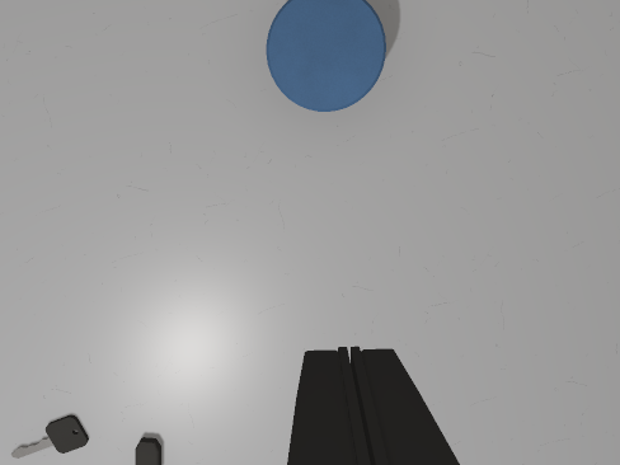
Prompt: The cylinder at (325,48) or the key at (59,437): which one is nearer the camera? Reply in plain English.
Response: That would be the cylinder.

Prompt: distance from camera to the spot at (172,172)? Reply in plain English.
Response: The spot at (172,172) sits about 33.1 centimeters away.

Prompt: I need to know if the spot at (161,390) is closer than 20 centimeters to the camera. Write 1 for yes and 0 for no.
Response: 0

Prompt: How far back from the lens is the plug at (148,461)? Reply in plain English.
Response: Around 36.8 centimeters.

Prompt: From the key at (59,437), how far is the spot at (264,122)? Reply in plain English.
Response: That's roughly 25.8 centimeters.

